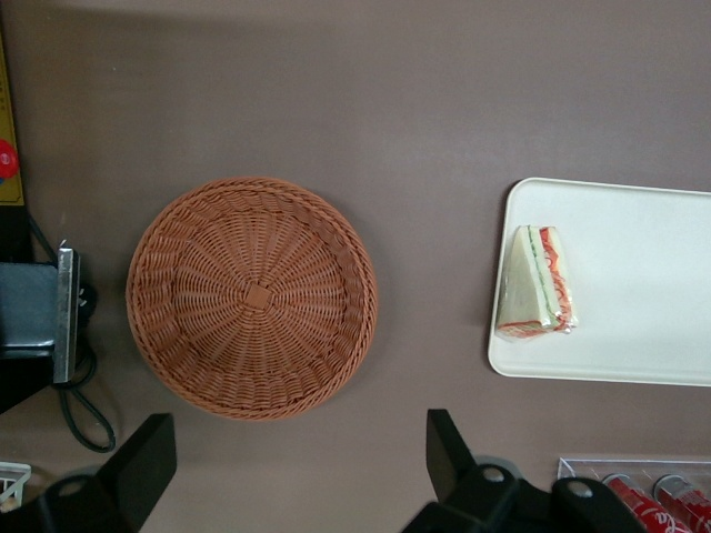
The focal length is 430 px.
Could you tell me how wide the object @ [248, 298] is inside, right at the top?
274 millimetres
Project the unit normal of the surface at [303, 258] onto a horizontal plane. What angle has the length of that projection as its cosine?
88°
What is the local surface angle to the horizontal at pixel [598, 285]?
1°
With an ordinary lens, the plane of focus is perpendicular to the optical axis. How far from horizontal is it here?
8°
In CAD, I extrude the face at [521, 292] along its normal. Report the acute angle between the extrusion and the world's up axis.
85°
